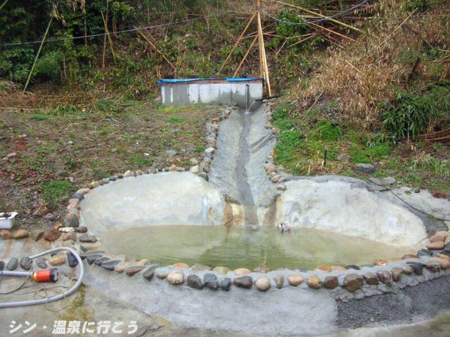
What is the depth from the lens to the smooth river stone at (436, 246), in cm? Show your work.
Opposite edges: (426, 247), (444, 244)
Actual size across the view ≈ 19.5 cm
Size in the image = √((444 − 426)² + (247 − 244)²) = 18 px
Focal length ≈ 450 px
Depth = focal length × actual size ÷ size in the image = 450 × 19.5 ÷ 18 = 487.5 cm
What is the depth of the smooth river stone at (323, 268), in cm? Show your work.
Opposite edges: (316, 266), (331, 269)
Actual size across the view ≈ 14.0 cm
Size in the image = √((331 − 316)² + (269 − 266)²) = 15 px
Depth = focal length × actual size ÷ size in the image = 450 × 14.0 ÷ 15 = 420.0 cm
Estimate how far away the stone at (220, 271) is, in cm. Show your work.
Opposite edges: (213, 268), (227, 273)
Actual size across the view ≈ 16.4 cm
Size in the image = √((227 − 213)² + (273 − 268)²) = 15 px
Depth = focal length × actual size ÷ size in the image = 450 × 16.4 ÷ 15 = 492.0 cm
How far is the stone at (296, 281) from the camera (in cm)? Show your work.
Opposite edges: (287, 280), (303, 280)
Actual size across the view ≈ 13.9 cm
Size in the image = 303 − 287 = 16 px
Depth = focal length × actual size ÷ size in the image = 450 × 13.9 ÷ 16 = 390.9 cm
